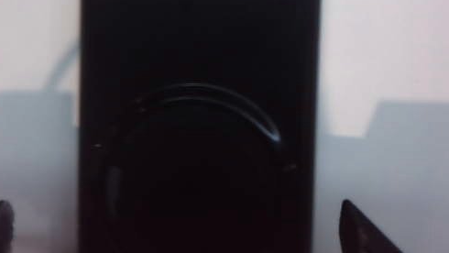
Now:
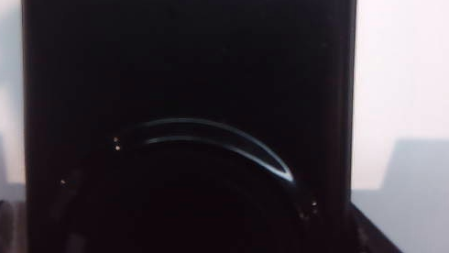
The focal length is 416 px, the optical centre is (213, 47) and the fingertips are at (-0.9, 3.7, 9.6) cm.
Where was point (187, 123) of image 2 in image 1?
[196, 87]
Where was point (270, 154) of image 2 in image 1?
[258, 111]
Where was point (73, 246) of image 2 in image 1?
[112, 175]
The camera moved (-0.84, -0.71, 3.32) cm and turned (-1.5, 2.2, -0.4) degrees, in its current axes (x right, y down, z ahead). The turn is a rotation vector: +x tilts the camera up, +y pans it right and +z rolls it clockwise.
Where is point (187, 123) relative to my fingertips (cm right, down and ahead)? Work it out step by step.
In image 1: (196, 87)
Lens distortion: small
With the camera's turn undone = (196, 87) rotated by (1.5, -2.2, 0.4) degrees = (180, 76)
Parallax in y = 76 - 123 = -47 px
Pixels from centre = 76 - 47 = 29 px
Depth = (focal length × move down - pixels from centre × move ahead) / parallax = (416 × (-0.71) - 29 × 3.32) / (-47) = (-295.36 - 96.28) / (-47) = -391.64 / (-47) = 8.3 cm
Right of the camera = (x - centre x) × depth / focal length = (187 - 213) × 8.3 / 416 = -0.5 cm
Down from the camera = (y - centre y) × depth / focal length = (123 - 47) × 8.3 / 416 = 1.5 cm
From the fingertips = (right, down, depth) - fingertips = (-0.5, 1.5, 8.3) - (-0.9, 3.7, 9.6) = (0.4, -2.2, -1.3) cm
Is that point where the fingertips would close? no
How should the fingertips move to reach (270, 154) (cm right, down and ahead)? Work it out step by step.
In image 1: (258, 111)
Lens distortion: small
With the camera's turn undone = (258, 111) rotated by (1.5, -2.2, 0.4) degrees = (241, 100)
Parallax in y = 100 - 154 = -54 px
Pixels from centre = 100 - 47 = 53 px
Depth = (focal length × move down - pixels from centre × move ahead) / parallax = (416 × (-0.71) - 53 × 3.32) / (-54) = (-295.36 - 175.96) / (-54) = -471.32 / (-54) = 8.7 cm
Right of the camera = (x - centre x) × depth / focal length = (270 - 213) × 8.7 / 416 = 1.2 cm
Down from the camera = (y - centre y) × depth / focal length = (154 - 47) × 8.7 / 416 = 2.2 cm
From the fingertips = (right, down, depth) - fingertips = (1.2, 2.2, 8.7) - (-0.9, 3.7, 9.6) = (2.1, -1.5, -0.9) cm
Is that point where the fingertips would close? maybe
